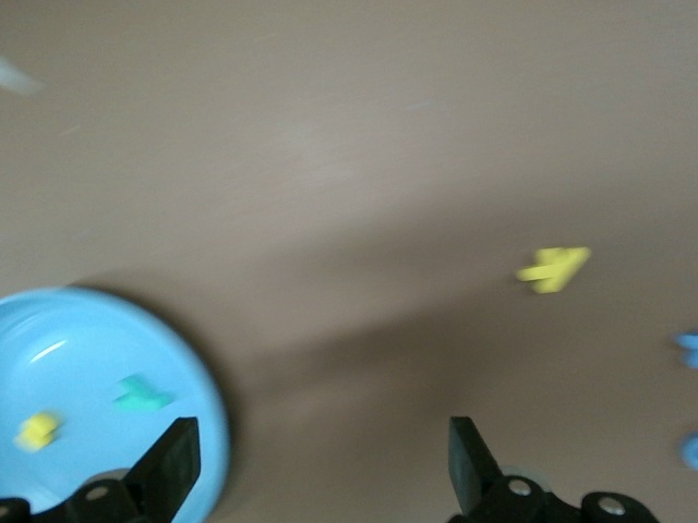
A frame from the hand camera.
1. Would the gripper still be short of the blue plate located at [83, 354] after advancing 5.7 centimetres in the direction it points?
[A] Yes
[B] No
A
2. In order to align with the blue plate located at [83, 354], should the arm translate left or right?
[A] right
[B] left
B
